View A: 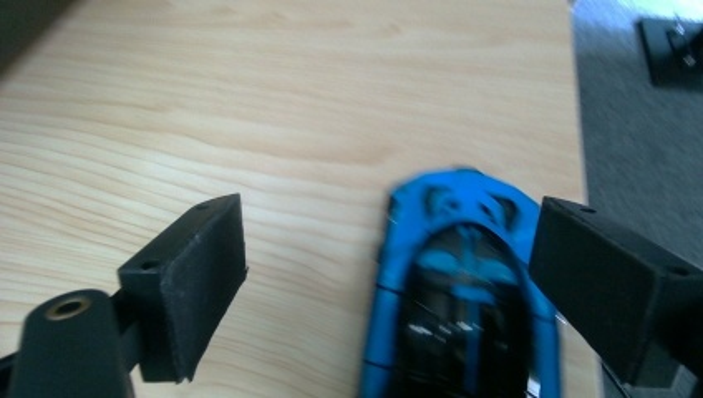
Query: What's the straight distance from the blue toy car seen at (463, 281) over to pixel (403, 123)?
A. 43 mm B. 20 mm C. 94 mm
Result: C.
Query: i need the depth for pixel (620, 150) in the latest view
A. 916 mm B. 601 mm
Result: A.
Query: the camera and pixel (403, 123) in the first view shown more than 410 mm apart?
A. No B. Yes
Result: A.
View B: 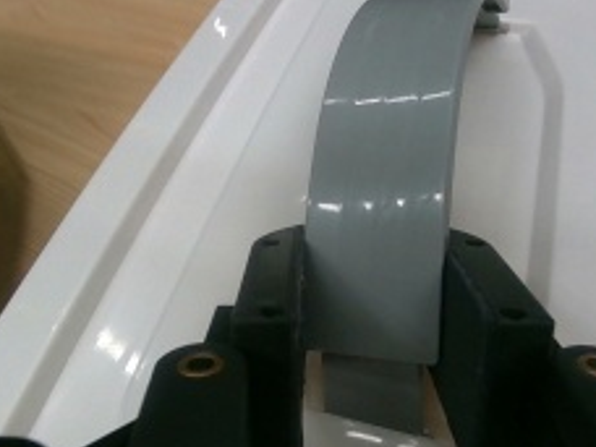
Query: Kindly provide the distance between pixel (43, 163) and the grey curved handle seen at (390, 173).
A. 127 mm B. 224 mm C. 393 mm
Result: B.
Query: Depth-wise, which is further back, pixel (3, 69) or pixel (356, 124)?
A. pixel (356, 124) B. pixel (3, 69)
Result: B.
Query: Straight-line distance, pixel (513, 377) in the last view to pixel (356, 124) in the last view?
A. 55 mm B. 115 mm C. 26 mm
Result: A.
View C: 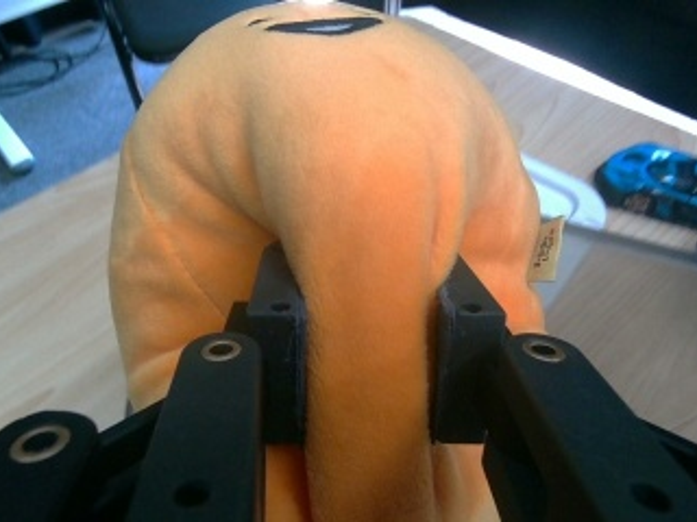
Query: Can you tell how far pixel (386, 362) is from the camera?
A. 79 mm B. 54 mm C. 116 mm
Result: A.
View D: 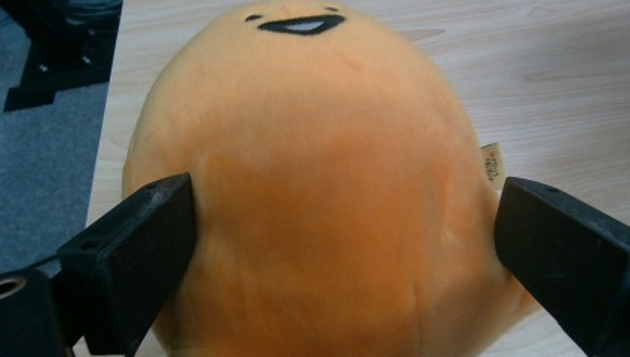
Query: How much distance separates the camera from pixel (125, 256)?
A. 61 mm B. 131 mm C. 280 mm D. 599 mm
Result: A.
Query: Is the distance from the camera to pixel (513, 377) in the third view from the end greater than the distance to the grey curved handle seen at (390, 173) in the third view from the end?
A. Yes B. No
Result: B.
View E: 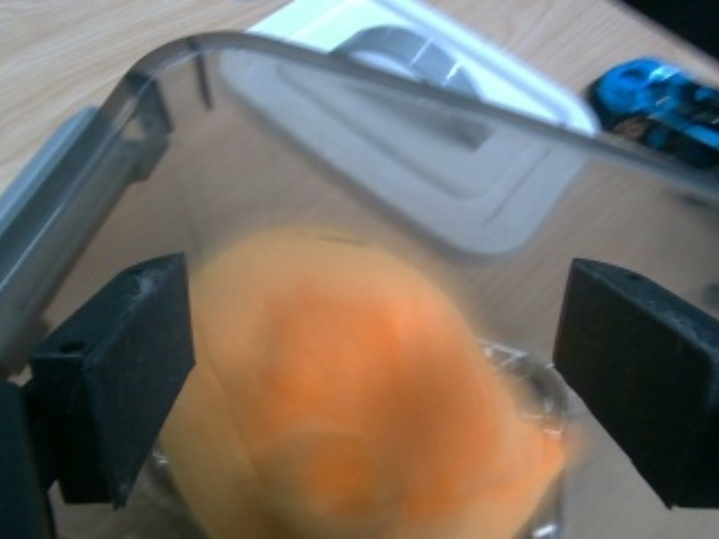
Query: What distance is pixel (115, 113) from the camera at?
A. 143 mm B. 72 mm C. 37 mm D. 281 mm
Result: A.
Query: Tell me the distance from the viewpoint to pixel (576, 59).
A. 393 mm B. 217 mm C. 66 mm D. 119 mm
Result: A.
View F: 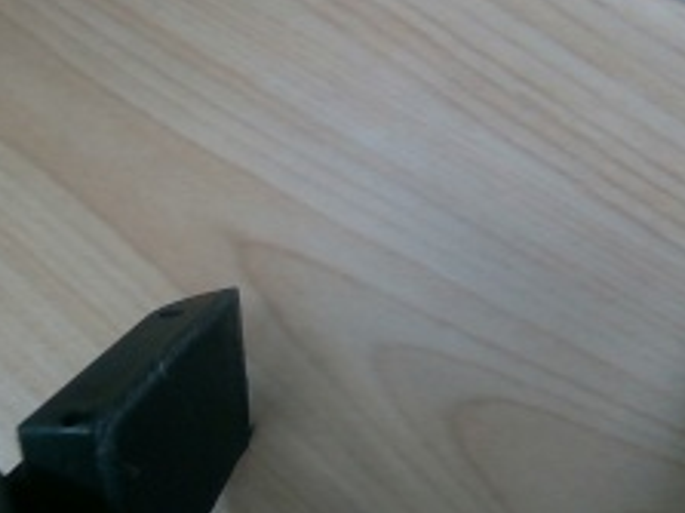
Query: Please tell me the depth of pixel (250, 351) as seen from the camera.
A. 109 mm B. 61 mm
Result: A.
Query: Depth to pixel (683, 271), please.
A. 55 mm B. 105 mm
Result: B.
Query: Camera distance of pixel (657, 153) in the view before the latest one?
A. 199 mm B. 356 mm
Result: B.
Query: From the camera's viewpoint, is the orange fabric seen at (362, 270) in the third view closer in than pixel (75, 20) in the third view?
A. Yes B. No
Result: A.
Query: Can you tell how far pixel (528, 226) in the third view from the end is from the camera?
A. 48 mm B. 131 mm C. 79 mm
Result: C.
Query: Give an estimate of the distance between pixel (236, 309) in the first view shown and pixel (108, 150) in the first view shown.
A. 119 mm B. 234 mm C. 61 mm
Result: A.
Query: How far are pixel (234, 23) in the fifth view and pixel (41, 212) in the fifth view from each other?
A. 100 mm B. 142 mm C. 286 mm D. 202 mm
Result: C.
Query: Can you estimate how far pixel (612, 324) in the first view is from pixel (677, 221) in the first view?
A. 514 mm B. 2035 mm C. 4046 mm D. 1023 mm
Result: D.
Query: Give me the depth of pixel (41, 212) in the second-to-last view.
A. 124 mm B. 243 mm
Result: A.
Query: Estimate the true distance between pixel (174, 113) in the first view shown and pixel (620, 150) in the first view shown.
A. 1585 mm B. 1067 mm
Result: B.
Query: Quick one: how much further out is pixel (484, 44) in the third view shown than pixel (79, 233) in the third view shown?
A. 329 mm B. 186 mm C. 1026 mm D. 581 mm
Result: B.
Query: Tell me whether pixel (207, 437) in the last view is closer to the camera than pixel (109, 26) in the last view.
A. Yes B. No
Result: A.
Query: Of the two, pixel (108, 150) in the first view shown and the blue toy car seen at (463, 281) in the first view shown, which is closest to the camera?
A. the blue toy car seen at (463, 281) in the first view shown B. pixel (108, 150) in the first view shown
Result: A.
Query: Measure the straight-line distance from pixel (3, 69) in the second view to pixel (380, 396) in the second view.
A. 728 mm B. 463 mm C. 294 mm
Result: C.
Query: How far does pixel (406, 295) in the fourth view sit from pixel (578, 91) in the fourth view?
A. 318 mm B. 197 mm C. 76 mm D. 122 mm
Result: B.
